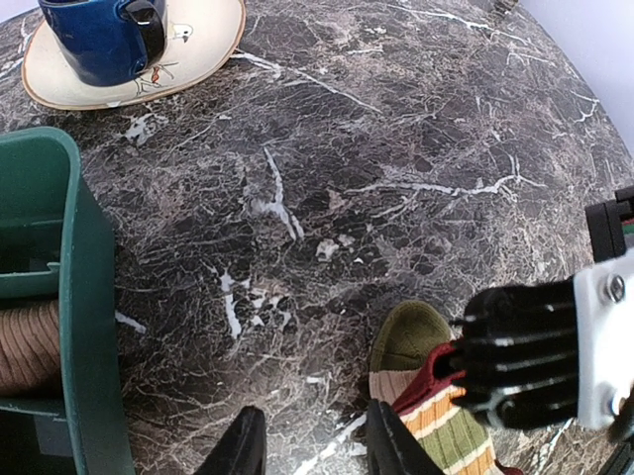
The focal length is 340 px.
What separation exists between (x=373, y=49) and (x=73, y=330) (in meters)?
0.33

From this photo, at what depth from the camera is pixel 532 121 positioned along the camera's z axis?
0.33m

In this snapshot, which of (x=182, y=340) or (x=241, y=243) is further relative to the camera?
(x=241, y=243)

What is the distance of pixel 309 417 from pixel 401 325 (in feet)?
0.26

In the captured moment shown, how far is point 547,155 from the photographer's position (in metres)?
0.31

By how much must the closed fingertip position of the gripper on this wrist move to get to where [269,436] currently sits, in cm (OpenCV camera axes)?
(-2.4, 6.3, 8.3)

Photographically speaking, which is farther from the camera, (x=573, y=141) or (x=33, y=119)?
(x=573, y=141)

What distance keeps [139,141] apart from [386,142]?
18.8 cm

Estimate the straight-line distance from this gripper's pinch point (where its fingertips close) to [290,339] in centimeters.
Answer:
10.6

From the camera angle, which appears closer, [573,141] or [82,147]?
[82,147]

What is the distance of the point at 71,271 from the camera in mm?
105

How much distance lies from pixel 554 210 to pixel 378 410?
32.1 cm

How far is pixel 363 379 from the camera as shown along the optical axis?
0.20 meters

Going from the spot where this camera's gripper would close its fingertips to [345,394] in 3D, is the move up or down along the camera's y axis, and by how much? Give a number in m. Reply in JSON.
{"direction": "down", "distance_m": 0.043}

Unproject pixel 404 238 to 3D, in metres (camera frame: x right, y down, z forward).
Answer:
(0.068, 0.000, 0.234)

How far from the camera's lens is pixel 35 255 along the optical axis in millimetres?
172

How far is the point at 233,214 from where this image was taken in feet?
0.70

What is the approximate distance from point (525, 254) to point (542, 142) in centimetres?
15.9

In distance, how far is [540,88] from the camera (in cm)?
36.4

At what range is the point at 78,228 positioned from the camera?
0.12 meters

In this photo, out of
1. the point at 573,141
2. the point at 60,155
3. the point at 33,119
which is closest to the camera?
the point at 60,155

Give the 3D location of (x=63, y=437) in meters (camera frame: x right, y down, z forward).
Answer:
(-0.148, 0.120, 0.144)

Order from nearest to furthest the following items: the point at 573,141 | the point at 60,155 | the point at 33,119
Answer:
1. the point at 60,155
2. the point at 33,119
3. the point at 573,141

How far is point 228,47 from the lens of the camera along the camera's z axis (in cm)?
22.6

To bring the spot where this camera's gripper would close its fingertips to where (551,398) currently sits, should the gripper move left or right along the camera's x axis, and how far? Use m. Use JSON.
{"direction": "right", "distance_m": 0.047}

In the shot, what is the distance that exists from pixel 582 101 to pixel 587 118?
42 millimetres

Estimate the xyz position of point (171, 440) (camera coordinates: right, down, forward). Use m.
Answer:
(-0.078, 0.116, 0.161)
